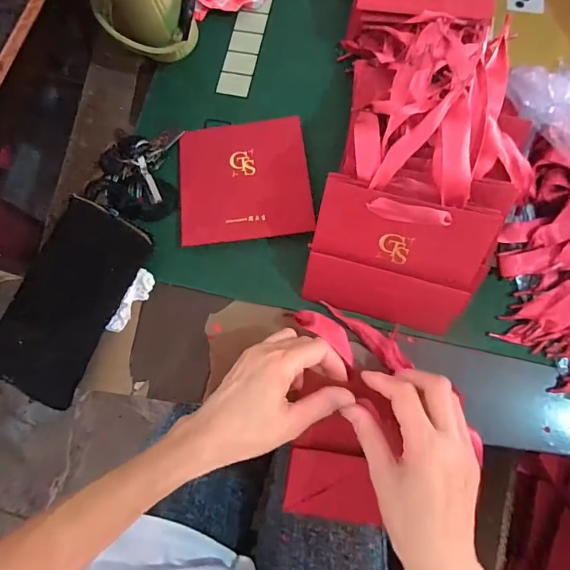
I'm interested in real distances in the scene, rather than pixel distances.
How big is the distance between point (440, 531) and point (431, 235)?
207mm

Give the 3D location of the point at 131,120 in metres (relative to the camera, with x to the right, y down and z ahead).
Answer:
(-0.187, -0.201, 0.470)

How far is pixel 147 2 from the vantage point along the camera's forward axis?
15.31 inches

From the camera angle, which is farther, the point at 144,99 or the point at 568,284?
the point at 144,99

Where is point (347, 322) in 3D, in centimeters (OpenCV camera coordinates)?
(6.1, 3.2, 42.2)

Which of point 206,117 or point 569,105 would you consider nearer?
point 569,105

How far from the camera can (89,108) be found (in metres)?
0.463

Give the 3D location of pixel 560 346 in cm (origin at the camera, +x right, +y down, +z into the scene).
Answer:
(25.4, 5.2, 40.8)

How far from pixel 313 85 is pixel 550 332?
35.4 cm

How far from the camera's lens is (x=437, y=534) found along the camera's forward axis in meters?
0.305

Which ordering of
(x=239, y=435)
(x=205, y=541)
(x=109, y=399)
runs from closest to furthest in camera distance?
(x=239, y=435), (x=205, y=541), (x=109, y=399)

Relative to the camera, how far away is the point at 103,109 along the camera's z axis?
0.465m

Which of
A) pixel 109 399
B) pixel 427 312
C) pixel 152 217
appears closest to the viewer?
pixel 427 312

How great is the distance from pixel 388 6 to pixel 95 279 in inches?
16.68

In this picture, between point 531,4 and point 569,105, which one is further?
point 531,4

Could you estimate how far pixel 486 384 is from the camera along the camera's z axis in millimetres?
622

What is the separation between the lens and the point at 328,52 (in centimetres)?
47.2

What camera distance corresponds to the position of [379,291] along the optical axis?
0.398 m

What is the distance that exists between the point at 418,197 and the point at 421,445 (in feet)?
0.597

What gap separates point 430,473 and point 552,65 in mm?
464

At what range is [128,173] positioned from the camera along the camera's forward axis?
44.3 cm

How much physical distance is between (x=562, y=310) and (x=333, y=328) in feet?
0.687

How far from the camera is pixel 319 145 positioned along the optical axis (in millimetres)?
444
